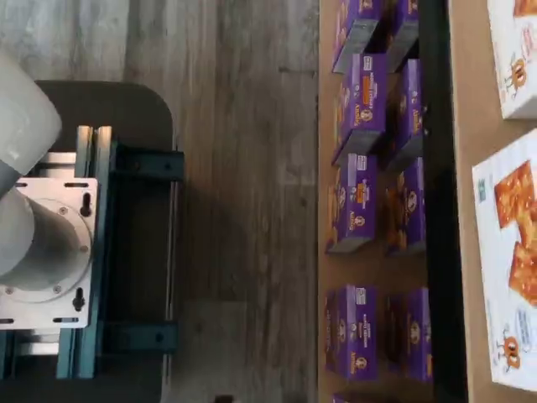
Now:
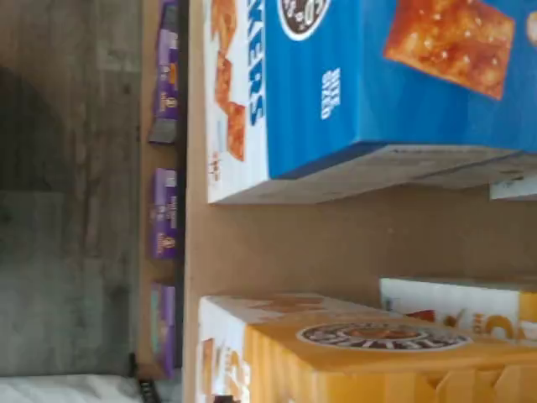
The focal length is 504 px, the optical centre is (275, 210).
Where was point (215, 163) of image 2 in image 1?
[509, 345]
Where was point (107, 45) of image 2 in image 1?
[286, 163]
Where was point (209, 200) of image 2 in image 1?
[493, 378]
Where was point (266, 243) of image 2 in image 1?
out of view
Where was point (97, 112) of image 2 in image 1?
[277, 224]
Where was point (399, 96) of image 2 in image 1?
out of view
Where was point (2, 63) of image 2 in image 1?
[198, 185]
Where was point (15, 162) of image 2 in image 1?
[207, 273]
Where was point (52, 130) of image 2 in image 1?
[238, 243]
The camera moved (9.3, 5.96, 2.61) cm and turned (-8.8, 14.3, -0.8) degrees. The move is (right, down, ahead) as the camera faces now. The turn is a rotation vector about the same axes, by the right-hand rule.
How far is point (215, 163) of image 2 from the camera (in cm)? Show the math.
Same point in image 1: (509, 345)
Lens distortion: small
Without the rotation = (509, 345) rotated by (8.8, -14.3, 0.8) degrees = (364, 259)
Parallax in x = 364 − 215 = 149 px
Pixels from centre = 364 − 275 = 89 px
Depth = (focal length × move right − pixels from centre × move ahead) / parallax = (504 × 9.3 − 89 × 2.61) / 149 = (4687.2 − 232.29) / 149 = 4454.91 / 149 = 29.9 cm
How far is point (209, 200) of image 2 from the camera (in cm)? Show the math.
Same point in image 1: (493, 378)
Lens distortion: small
Without the rotation = (493, 378) rotated by (8.8, -14.3, 0.8) degrees = (349, 289)
Parallax in x = 349 − 209 = 140 px
Pixels from centre = 349 − 275 = 74 px
Depth = (focal length × move right − pixels from centre × move ahead) / parallax = (504 × 9.3 − 74 × 2.61) / 140 = (4687.2 − 193.14) / 140 = 4494.06 / 140 = 32.1 cm
